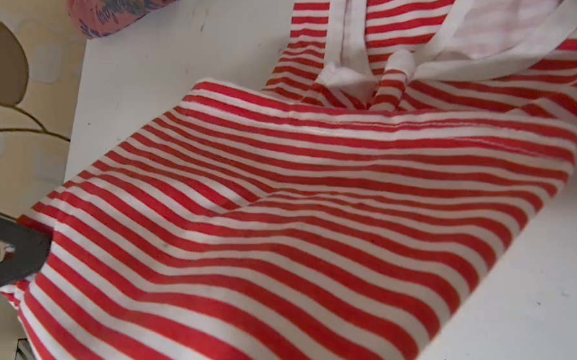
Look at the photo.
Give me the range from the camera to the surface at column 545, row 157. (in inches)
Somewhere near 7.0 inches.
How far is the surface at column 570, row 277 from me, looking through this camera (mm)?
Approximately 201 millimeters.
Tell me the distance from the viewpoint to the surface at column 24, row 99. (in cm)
I'd say 68.5 centimeters.
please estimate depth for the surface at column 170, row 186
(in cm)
Roughly 23.2 centimeters.
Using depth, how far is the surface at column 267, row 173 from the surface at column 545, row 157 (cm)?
Looks like 12.4 centimeters.
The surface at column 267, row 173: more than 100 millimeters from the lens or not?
yes
